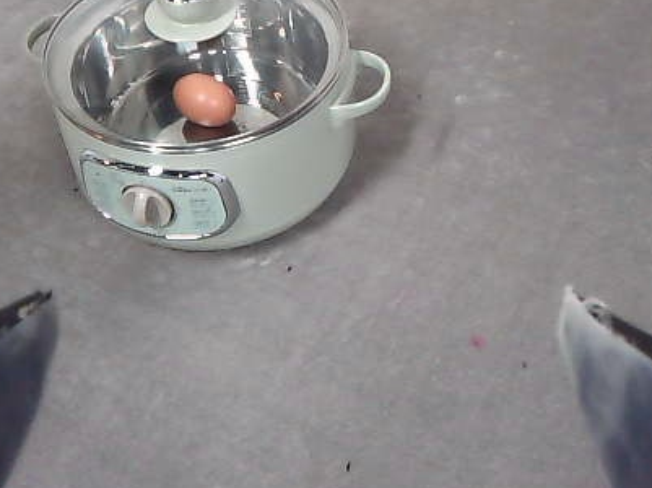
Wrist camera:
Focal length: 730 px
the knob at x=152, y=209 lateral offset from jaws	left 12 cm
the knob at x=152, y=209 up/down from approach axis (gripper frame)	down 14 cm
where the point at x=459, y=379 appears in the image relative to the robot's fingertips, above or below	below
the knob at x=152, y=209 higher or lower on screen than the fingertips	higher
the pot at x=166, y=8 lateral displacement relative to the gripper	left 12 cm
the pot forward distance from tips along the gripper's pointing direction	43 cm
